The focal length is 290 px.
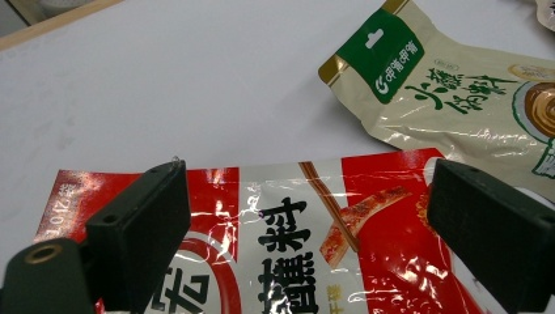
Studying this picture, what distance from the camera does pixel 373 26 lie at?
0.665 ft

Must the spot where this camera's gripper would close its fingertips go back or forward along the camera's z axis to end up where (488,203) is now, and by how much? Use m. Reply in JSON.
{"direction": "back", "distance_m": 0.042}

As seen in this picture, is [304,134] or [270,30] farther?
[270,30]

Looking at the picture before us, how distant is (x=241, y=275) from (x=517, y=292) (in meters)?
0.104

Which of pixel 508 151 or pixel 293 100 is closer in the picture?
pixel 508 151

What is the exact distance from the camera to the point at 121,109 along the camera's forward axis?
8.87 inches

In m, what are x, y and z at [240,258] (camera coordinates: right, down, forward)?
(-0.019, 0.050, 0.140)

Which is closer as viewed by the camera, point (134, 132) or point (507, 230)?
point (507, 230)

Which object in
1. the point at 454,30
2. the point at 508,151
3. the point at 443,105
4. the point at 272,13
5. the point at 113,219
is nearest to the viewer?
the point at 113,219

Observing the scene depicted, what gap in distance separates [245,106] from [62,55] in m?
0.212

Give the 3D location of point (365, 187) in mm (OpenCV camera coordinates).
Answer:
(44, 15, 143)

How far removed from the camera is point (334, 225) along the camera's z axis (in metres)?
0.136

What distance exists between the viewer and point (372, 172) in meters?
0.149

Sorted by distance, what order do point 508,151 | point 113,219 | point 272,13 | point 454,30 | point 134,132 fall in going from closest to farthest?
point 113,219
point 508,151
point 134,132
point 454,30
point 272,13

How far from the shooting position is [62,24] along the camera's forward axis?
0.316 metres

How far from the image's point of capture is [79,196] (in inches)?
6.08

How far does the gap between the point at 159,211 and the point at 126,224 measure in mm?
13

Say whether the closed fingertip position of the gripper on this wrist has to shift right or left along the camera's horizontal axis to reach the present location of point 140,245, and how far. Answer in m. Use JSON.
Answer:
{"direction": "left", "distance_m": 0.042}

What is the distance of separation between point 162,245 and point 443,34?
25.7cm

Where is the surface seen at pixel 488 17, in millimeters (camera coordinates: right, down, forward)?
(181, -120, 242)

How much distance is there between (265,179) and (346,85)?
0.076m

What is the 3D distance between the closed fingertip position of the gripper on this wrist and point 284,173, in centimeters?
4.8

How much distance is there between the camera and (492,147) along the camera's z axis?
0.153m

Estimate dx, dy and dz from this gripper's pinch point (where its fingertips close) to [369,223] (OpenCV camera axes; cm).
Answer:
(3.2, 2.3, 1.6)

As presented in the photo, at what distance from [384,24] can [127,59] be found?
22.5cm

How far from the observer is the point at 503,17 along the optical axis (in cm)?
24.0

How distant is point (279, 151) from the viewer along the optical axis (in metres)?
0.185
